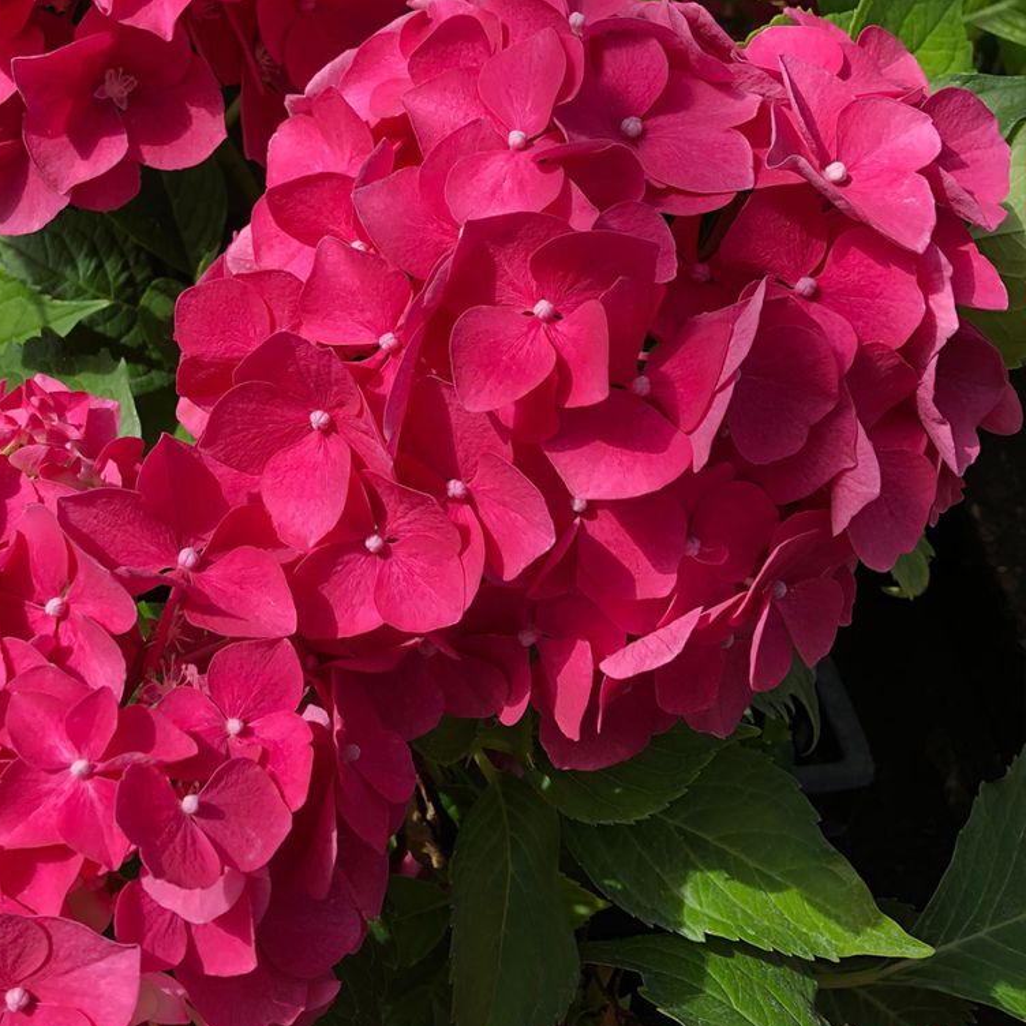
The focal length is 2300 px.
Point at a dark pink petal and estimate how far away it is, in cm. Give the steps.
Location: (617, 449)
Edges: (546, 450), (689, 448)
Apparent size = sqrt((689 - 546)^2 + (450 - 448)^2) = 143 px
Real size: about 2.7 cm
Distance = focal length * real size / apparent size = 2300 * 2.7 / 143 = 43.4 cm
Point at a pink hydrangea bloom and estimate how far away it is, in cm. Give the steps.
Location: (603, 349)
Edges: (240, 468), (1002, 195)
Apparent size = sqrt((1002 - 240)^2 + (468 - 195)^2) = 809 px
Real size: about 15.6 cm
Distance = focal length * real size / apparent size = 2300 * 15.6 / 809 = 44.4 cm
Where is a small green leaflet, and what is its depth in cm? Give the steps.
Location: (741, 869)
Edges: (568, 824), (925, 947)
Apparent size = sqrt((925 - 568)^2 + (947 - 824)^2) = 378 px
Real size: about 8.8 cm
Distance = focal length * real size / apparent size = 2300 * 8.8 / 378 = 53.5 cm
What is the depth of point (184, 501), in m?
0.446
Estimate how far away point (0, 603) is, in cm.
44.0
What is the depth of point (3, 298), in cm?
57.5
